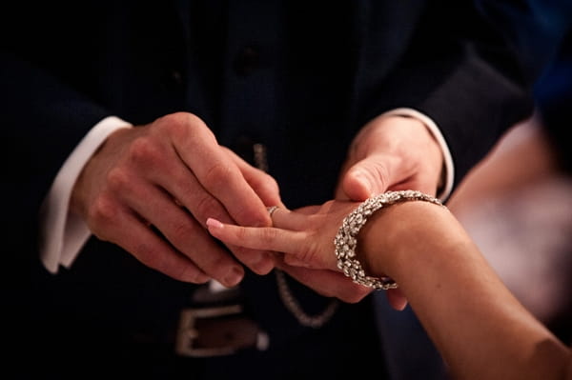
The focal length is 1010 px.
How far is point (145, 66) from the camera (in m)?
0.659
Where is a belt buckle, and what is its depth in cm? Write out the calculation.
Pixel: (216, 331)
Opposite edges: (176, 333), (265, 333)
Span in the image = 265 - 176 = 89 px
Real span ≈ 7.0 cm
Depth = focal length * real span / span in the image = 1010 * 7.0 / 89 = 79.4 cm
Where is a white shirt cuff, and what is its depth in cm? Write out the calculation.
Pixel: (57, 202)
Opposite edges: (48, 269), (105, 118)
Span in the image = sqrt((105 - 48)^2 + (269 - 118)^2) = 161 px
Real span ≈ 11.1 cm
Depth = focal length * real span / span in the image = 1010 * 11.1 / 161 = 69.6 cm
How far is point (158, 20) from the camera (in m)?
0.648
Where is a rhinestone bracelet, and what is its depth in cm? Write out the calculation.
Pixel: (357, 224)
Opposite edges: (345, 274), (395, 191)
Span in the image = sqrt((395 - 345)^2 + (274 - 191)^2) = 97 px
Real span ≈ 5.5 cm
Depth = focal length * real span / span in the image = 1010 * 5.5 / 97 = 57.3 cm
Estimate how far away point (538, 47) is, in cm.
85.0
